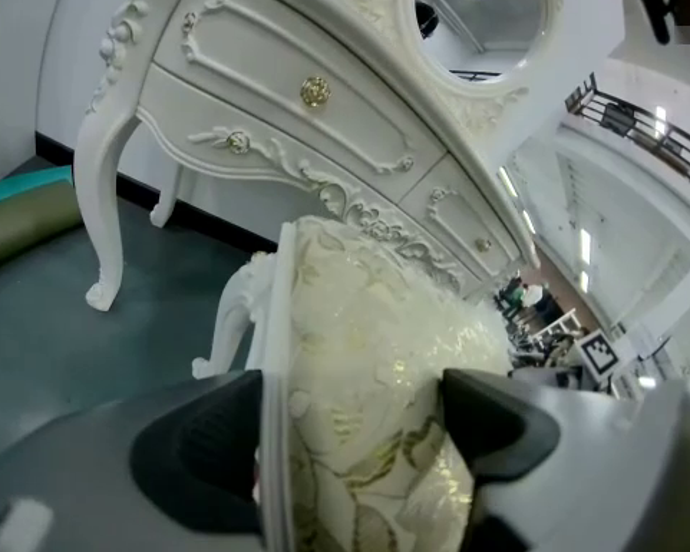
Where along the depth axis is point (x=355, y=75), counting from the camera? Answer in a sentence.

The depth of point (x=355, y=75) is 19 cm.

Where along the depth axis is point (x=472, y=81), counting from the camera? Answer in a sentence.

The depth of point (x=472, y=81) is 45 cm.

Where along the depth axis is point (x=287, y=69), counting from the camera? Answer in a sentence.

The depth of point (x=287, y=69) is 17 cm.

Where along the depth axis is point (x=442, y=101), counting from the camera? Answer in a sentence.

The depth of point (x=442, y=101) is 21 cm.

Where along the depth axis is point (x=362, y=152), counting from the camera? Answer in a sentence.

The depth of point (x=362, y=152) is 26 cm.

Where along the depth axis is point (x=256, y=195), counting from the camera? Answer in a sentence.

The depth of point (x=256, y=195) is 70 cm.

